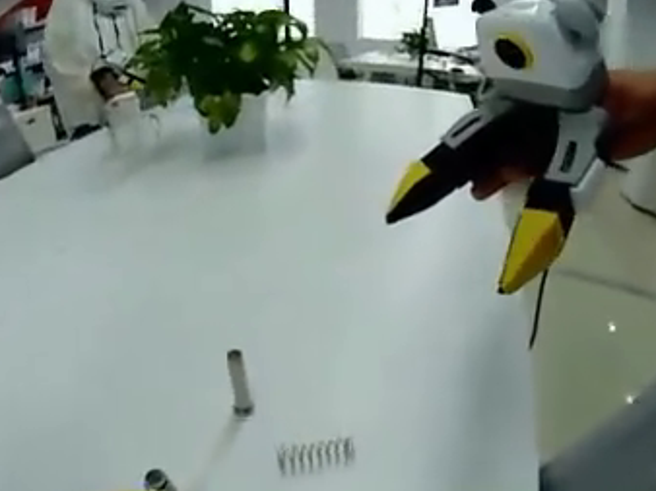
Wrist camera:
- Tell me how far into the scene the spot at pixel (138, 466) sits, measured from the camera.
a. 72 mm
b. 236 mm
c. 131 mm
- b
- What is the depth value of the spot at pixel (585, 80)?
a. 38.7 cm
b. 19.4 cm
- b
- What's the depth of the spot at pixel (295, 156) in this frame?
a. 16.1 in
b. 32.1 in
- b
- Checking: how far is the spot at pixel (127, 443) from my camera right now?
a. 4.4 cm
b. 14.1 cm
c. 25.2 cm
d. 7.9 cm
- c
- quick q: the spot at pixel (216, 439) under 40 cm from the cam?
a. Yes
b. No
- a
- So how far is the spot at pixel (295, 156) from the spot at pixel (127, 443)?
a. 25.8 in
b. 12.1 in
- a
